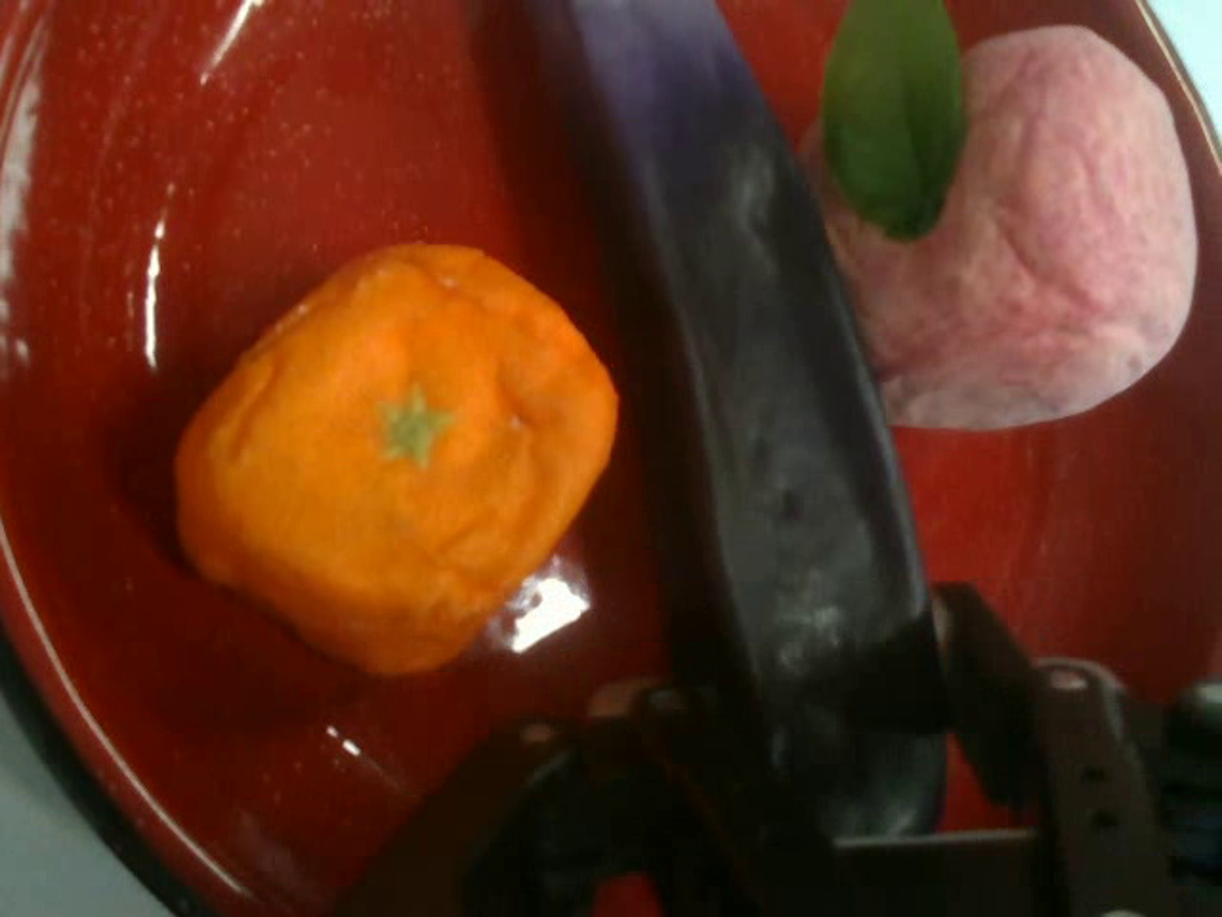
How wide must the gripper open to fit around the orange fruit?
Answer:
~0.047 m
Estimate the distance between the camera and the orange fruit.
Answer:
~0.151 m
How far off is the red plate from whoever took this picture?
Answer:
~0.191 m
